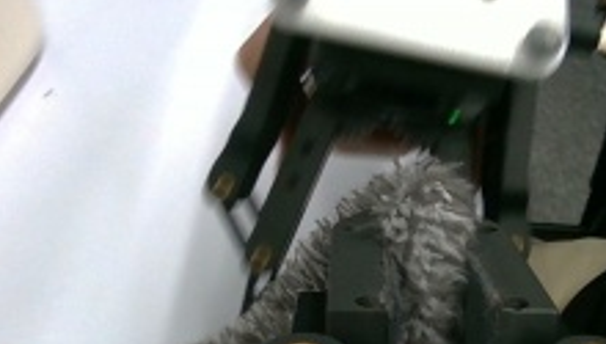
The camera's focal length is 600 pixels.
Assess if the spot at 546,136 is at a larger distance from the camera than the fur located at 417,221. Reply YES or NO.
YES
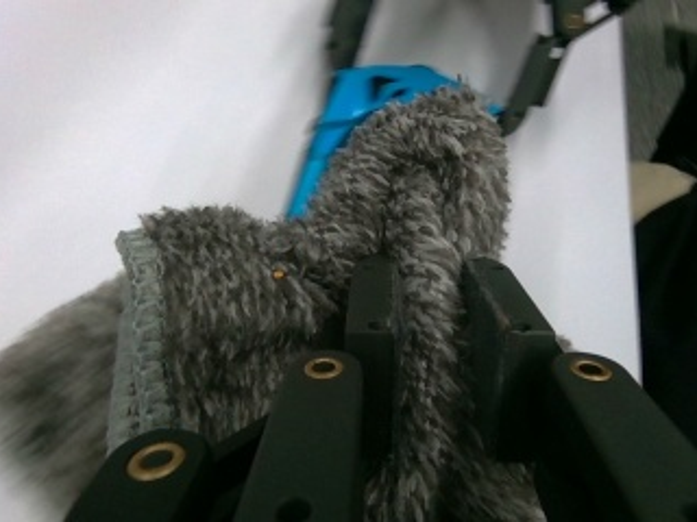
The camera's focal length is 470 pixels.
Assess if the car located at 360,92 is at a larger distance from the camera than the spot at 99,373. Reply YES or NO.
YES
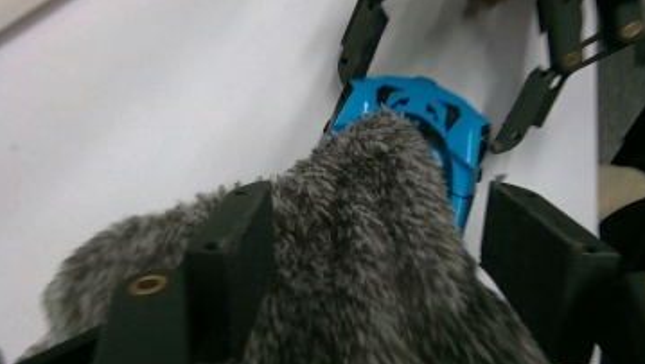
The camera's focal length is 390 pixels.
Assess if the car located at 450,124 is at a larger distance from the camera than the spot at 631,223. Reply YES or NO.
NO
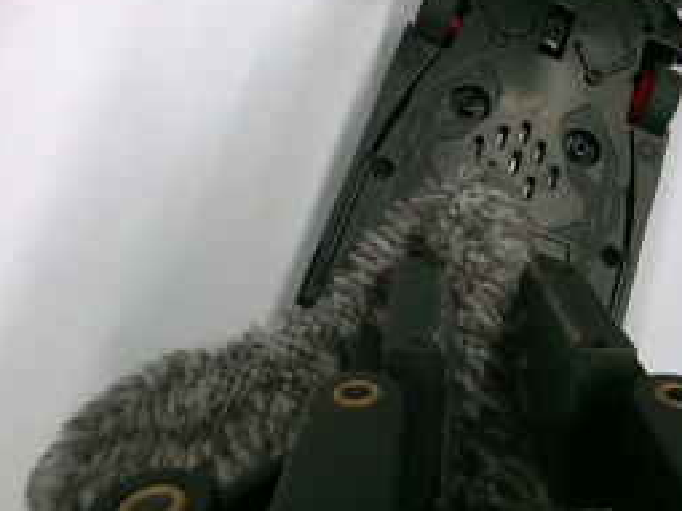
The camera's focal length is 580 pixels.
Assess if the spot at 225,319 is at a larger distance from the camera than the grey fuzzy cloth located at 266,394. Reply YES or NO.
YES
